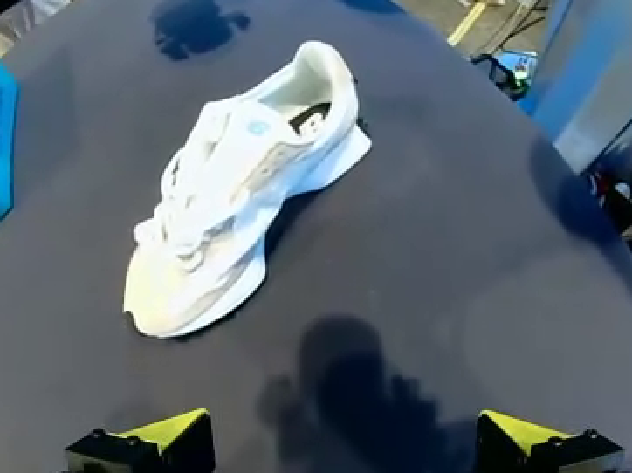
Give the depth of point (x=494, y=243) relative to the camera. Report lengths in cm. Answer in a sentence. Its depth is about 32.4 centimetres.
If you measured straight from point (x=568, y=264) to point (x=254, y=426) with a ruler, what would you get? Report lengths in cm. Answer in a sentence. My estimate is 33.9 centimetres.
Please determine how far apart point (x=187, y=369) and point (x=528, y=77) are. Report lengths in cm. Tell me briefly. Approximately 116.6 centimetres.
When you look at this picture and think about how far things are from the camera, which would you say is nearer, point (x=105, y=348) or point (x=528, y=77)? Tell me briefly. Going with point (x=105, y=348).
Judge whether point (x=568, y=264) lies more than 20 centimetres away from the camera. (yes/no) Yes
